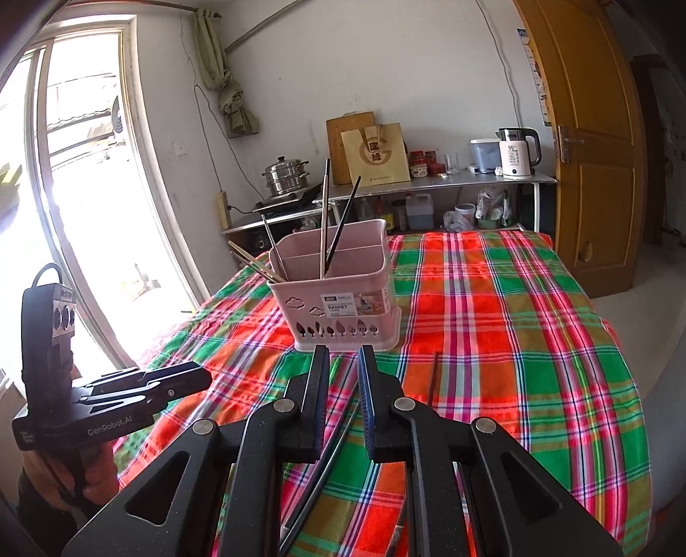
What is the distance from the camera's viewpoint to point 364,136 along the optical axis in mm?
1188

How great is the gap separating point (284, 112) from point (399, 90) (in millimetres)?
768

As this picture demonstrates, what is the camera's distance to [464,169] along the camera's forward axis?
1330 millimetres

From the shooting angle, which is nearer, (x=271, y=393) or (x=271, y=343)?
(x=271, y=393)

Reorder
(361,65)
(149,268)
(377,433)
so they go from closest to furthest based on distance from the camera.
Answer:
(377,433) → (361,65) → (149,268)

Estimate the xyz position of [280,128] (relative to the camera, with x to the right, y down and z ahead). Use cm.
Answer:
(-41.4, -108.8, 153.3)

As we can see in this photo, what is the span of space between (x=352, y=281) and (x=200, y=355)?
0.30 m

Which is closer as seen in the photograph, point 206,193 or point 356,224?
point 356,224

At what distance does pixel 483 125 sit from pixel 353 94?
2.660ft

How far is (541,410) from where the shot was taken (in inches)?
7.10

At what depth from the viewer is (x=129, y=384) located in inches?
6.33

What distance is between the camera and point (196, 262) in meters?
1.35

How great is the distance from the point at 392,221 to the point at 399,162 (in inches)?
15.48

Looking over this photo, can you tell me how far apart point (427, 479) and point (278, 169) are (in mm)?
1551

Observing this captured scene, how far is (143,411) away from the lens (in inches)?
4.40

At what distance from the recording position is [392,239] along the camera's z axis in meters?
0.62

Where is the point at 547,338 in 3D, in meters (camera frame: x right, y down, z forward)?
(0.255, 0.063, 0.247)

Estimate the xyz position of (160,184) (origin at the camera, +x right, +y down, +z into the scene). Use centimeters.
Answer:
(-97.9, -56.2, 110.6)

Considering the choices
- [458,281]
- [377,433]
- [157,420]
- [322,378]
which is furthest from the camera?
[458,281]

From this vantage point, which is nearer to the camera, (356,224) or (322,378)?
(322,378)

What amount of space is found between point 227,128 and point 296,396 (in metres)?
1.93

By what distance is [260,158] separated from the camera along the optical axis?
66.14 inches

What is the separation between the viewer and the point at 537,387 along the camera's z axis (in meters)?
0.20
